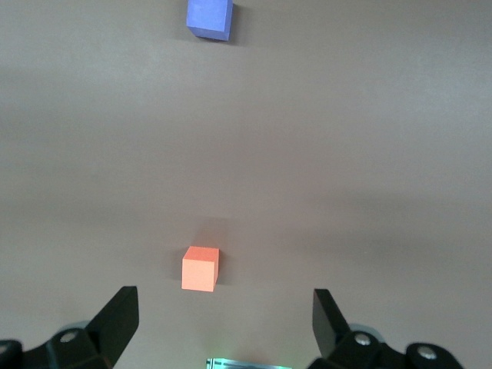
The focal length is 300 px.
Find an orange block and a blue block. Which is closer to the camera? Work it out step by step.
Orange block: pixel (201, 260), depth ≈ 55.2 cm
Blue block: pixel (209, 17), depth ≈ 44.9 cm
Comparison: 44.9 < 55.2
Answer: blue block
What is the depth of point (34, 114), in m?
0.55
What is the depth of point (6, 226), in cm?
60.8
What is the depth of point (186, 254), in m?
0.57
